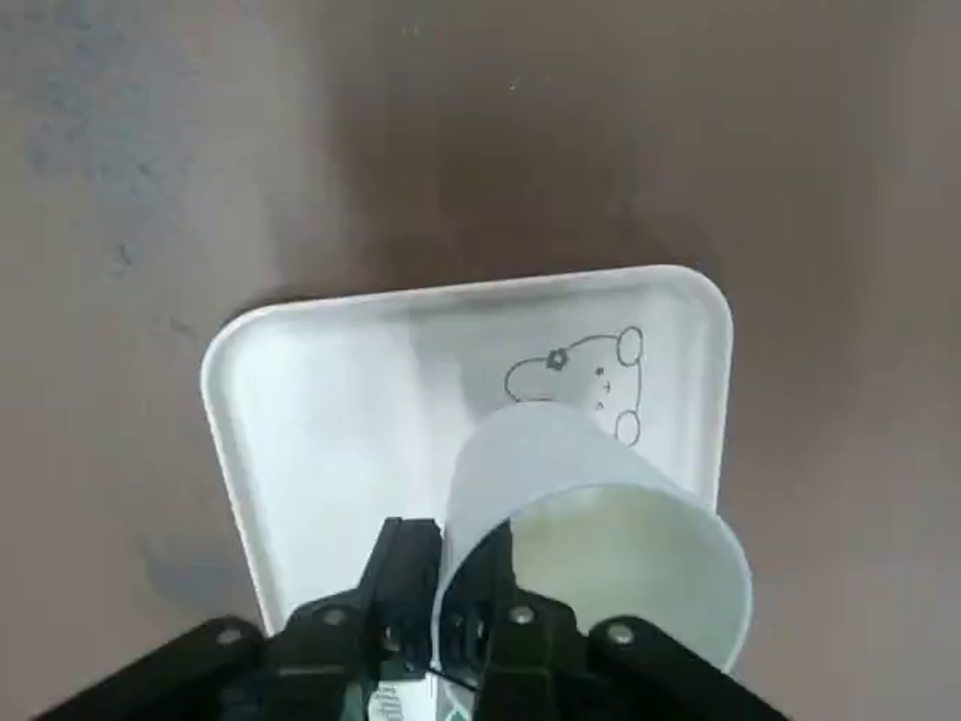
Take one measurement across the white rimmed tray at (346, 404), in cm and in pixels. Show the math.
True span ≈ 22.9 cm
Edge pixels: (226, 481), (732, 339)
Apparent span = sqrt((732 - 226)^2 + (481 - 339)^2) = 526 px
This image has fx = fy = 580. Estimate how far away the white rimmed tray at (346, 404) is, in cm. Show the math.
Distance = focal length * true span / apparent span = 580 * 22.9 / 526 = 25.3 cm
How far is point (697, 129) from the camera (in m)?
0.23
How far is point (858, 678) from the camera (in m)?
0.37
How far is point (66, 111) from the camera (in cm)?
19.6
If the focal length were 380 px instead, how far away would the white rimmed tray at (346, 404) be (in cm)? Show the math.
Distance = focal length * true span / apparent span = 380 * 22.9 / 526 = 16.5 cm
